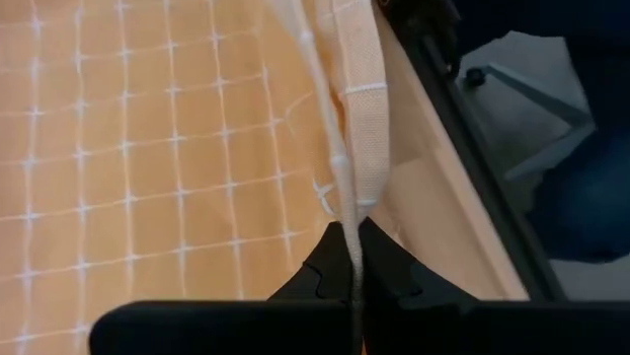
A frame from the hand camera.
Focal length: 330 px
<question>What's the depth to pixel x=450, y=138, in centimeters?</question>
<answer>21.3 cm.</answer>
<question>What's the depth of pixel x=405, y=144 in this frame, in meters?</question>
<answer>0.215 m.</answer>
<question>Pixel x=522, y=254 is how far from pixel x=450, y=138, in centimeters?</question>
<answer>8.1 cm.</answer>
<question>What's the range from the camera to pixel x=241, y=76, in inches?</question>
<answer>9.0 in.</answer>
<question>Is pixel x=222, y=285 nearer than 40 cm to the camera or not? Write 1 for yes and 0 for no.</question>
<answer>1</answer>
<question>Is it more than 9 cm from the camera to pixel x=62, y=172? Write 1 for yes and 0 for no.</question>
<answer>1</answer>
